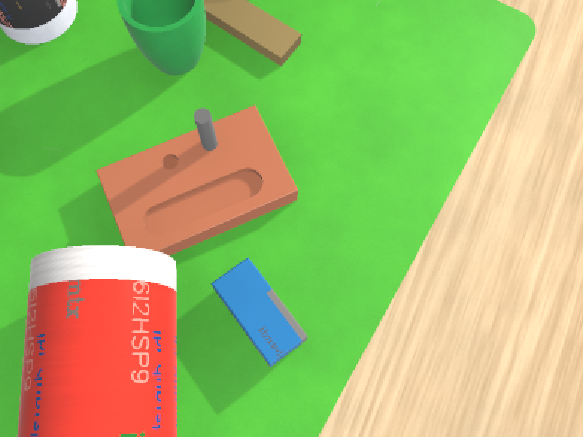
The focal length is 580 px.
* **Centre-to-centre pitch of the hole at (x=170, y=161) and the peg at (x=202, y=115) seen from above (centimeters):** 2.4
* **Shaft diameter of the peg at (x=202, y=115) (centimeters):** 0.9
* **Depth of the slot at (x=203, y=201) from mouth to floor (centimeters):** 0.5
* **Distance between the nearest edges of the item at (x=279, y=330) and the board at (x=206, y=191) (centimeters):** 2.3
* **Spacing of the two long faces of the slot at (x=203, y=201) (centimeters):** 1.7
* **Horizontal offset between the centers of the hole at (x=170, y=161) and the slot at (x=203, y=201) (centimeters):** 3.0
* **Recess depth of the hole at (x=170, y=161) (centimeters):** 0.5
